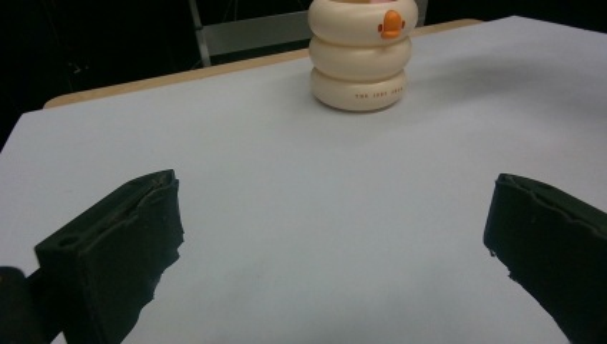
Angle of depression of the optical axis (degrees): 39
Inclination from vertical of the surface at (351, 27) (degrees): 7
